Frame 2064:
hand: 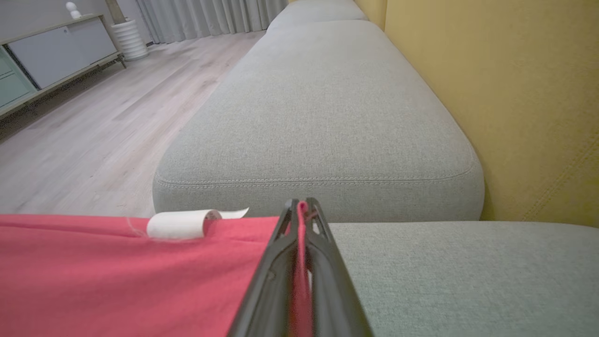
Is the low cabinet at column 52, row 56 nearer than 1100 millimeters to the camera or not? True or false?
false

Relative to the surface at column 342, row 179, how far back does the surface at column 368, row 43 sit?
379 millimeters

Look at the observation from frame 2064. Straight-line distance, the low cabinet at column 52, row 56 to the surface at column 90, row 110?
592 millimeters

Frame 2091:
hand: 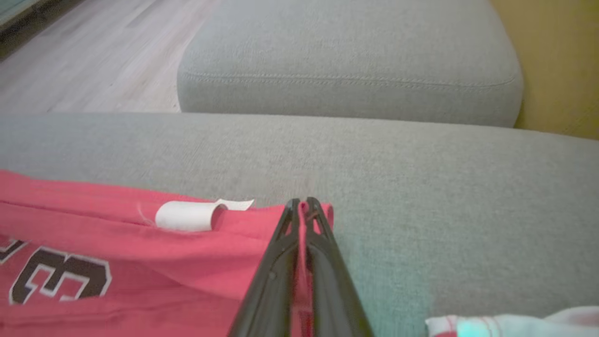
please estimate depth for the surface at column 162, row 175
201 millimeters

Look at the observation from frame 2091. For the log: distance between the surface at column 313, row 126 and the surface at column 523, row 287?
202 millimeters

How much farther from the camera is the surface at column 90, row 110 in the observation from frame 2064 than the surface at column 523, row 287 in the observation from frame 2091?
1441 millimeters

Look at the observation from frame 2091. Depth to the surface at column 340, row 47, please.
321 millimeters

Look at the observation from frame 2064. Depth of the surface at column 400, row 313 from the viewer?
163 millimeters

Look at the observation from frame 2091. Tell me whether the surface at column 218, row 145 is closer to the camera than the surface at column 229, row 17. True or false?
true

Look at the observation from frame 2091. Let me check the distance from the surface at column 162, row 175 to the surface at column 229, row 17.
344 millimeters

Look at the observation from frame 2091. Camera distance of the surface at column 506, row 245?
147 millimeters

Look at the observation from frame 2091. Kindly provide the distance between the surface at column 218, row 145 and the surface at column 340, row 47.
229 millimeters

